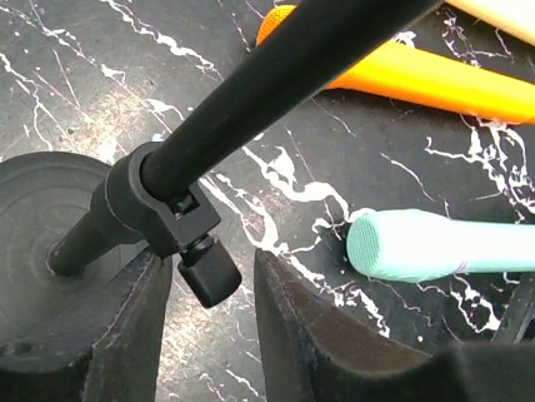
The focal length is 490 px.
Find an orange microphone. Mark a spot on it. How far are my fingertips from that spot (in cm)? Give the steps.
Where the fingertips would meet: at (209, 259), depth ≈ 14.9 cm
Orange microphone: at (404, 73), depth ≈ 31.0 cm
Ahead = object depth - fingertip depth = 31.0 - 14.9 = 16.1 cm
Right of the fingertips ≈ 12.2 cm
Down from the fingertips ≈ -9.8 cm
Straight-line distance = sqrt(ahead^2 + right^2 + down^2) = sqrt(16.1^2 + 12.2^2 + (-9.8)^2) = 22.5 cm
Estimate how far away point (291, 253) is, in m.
0.304
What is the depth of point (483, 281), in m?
0.352
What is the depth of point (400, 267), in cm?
28.4
